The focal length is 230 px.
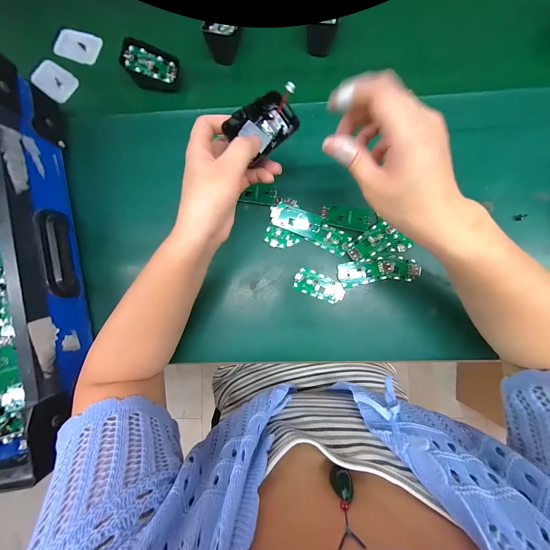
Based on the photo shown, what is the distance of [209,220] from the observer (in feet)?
0.620

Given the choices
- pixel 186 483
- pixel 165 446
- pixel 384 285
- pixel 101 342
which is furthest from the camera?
pixel 384 285

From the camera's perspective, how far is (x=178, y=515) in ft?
0.514

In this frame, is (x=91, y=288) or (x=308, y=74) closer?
(x=91, y=288)

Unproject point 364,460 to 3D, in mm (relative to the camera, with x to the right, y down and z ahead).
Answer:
(72, 149, 186)

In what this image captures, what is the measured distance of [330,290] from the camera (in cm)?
29.5

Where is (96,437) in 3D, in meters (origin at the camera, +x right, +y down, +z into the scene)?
(-0.141, 0.128, 0.182)

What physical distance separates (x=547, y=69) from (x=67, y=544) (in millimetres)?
717

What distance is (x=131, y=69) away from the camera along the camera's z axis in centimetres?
31.0

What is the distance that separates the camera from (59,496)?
0.155 metres

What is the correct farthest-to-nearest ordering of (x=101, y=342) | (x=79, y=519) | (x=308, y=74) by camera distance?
(x=308, y=74) > (x=101, y=342) > (x=79, y=519)

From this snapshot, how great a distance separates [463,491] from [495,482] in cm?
2.4

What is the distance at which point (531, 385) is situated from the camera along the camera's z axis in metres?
0.200

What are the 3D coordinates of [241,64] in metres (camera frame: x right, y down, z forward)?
(-0.053, -0.335, 0.367)

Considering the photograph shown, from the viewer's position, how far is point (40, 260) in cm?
25.4

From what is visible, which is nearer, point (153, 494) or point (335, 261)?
point (153, 494)

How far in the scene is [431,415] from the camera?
24.9 centimetres

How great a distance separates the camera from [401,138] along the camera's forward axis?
15.1cm

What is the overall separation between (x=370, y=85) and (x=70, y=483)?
0.339m

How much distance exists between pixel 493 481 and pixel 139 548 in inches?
9.08

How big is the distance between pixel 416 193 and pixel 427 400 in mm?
1154

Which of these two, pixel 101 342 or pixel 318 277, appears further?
pixel 318 277

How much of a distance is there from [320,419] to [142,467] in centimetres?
15.5
